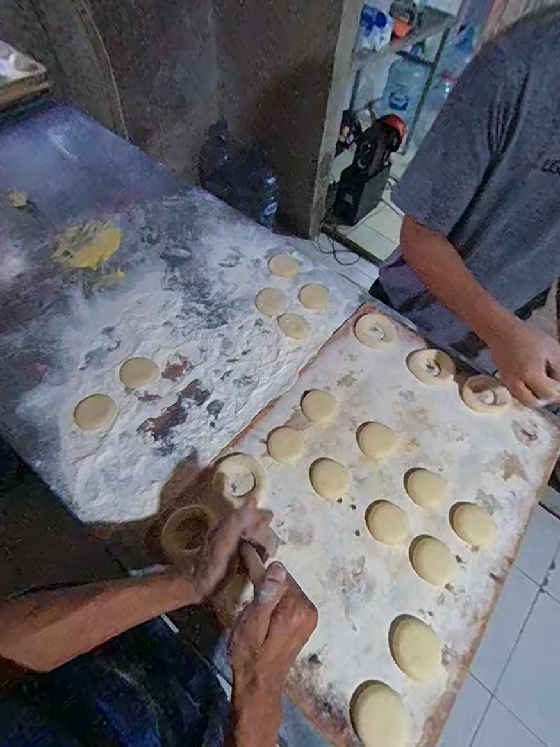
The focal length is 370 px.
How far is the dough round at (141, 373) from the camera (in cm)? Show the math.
Endpoints: (119, 372), (159, 372)
Physical size ≈ 6.8 cm
Size in the image = 159 - 119 = 40 px
Depth = focal length · physical size / size in the image = 370 · 6.8 / 40 = 62.9 cm
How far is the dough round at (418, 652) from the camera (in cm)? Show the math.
Endpoints: (415, 617), (415, 680)
Physical size ≈ 7.7 cm
Size in the image = 680 - 617 = 63 px
Depth = focal length · physical size / size in the image = 370 · 7.7 / 63 = 45.2 cm
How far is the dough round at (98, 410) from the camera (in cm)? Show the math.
Endpoints: (73, 412), (116, 412)
Physical size ≈ 6.7 cm
Size in the image = 116 - 73 = 43 px
Depth = focal length · physical size / size in the image = 370 · 6.7 / 43 = 57.7 cm
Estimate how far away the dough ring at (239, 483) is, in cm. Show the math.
Endpoints: (237, 452), (237, 508)
Physical size ≈ 8.2 cm
Size in the image = 508 - 452 = 56 px
Depth = focal length · physical size / size in the image = 370 · 8.2 / 56 = 54.2 cm
